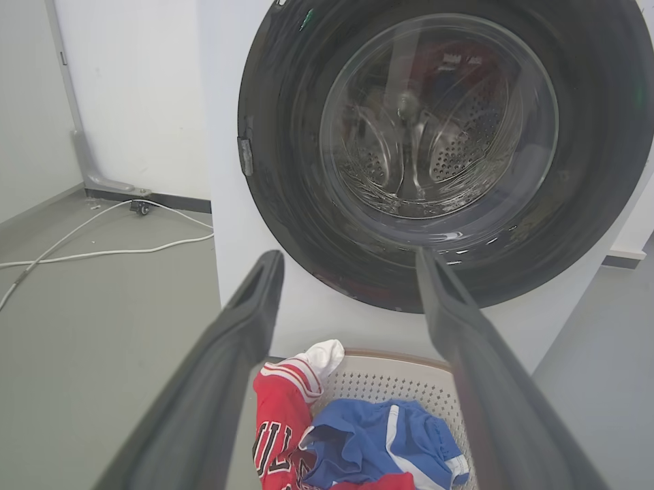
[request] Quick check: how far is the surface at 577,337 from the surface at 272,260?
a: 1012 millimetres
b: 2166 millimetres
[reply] a: 1012 millimetres
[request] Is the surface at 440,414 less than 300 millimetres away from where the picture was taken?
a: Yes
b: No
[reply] b: No
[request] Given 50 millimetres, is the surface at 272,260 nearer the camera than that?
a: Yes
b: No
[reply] b: No
